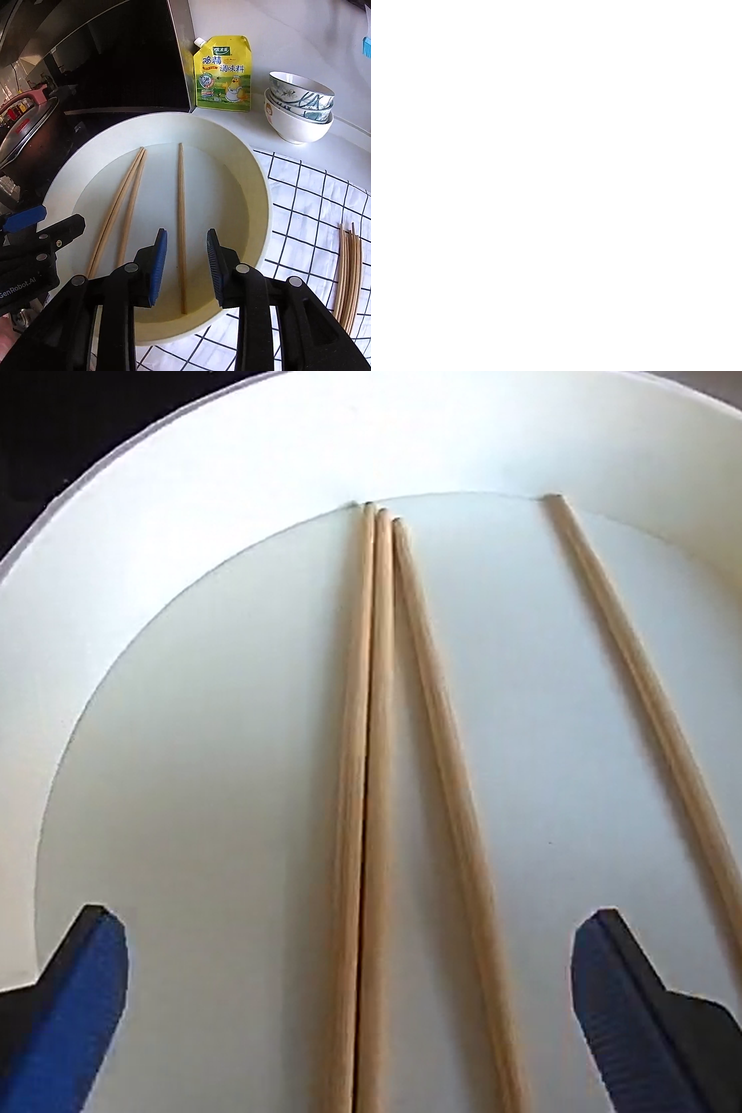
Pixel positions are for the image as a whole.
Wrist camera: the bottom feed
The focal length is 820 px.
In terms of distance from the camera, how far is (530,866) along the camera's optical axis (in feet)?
0.699

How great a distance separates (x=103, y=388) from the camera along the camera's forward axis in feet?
1.121

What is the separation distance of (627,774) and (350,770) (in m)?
0.080

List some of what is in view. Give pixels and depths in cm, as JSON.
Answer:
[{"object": "single chopstick", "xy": [467, 883], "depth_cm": 20.7}]

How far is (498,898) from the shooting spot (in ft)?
0.684

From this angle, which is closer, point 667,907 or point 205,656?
point 667,907

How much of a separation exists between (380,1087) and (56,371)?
347 mm

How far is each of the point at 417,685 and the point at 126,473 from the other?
0.101m

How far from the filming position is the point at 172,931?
0.651 feet

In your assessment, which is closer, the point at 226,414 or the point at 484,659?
the point at 226,414

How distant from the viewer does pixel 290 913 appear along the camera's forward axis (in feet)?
0.665

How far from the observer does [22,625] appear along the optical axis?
0.186m

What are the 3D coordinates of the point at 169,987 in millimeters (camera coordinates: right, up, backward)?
(-49, -61, -192)

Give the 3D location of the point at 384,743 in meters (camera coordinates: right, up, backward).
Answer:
(0.004, 0.000, -0.223)

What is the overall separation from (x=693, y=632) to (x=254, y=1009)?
7.09 inches

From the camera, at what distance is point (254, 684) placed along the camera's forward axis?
234 mm

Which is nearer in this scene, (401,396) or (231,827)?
(231,827)

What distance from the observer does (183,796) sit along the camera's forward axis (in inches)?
8.50
